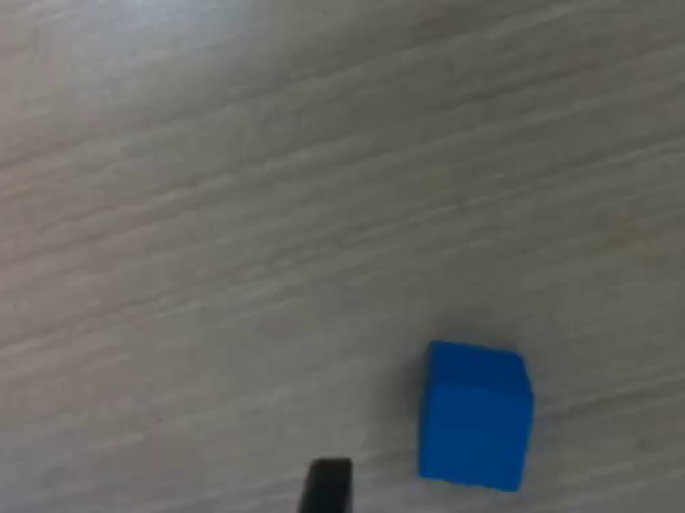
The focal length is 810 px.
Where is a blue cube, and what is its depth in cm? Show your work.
Location: (480, 402)
Endpoints: (469, 483), (485, 348)
Apparent span = sqrt((485 - 469)**2 + (483 - 348)**2) = 136 px
Physical span ~ 3.5 cm
Depth = focal length * physical span / apparent span = 810 * 3.5 / 136 = 20.8 cm
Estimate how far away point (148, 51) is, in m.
0.21
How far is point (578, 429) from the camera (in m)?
0.23
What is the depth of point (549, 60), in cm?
20.7
